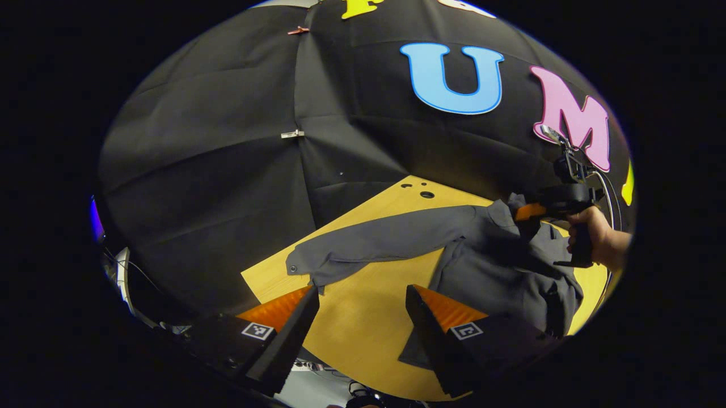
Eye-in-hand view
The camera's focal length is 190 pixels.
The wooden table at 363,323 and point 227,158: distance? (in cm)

That's roughly 71.5 cm.

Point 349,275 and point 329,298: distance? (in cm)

That's roughly 6.8 cm.

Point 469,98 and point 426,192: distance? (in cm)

That's roughly 42.6 cm.

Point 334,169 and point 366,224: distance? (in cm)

That's roughly 42.0 cm.

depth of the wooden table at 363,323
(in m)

Its depth is about 0.237 m.

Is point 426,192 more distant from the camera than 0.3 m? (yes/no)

yes

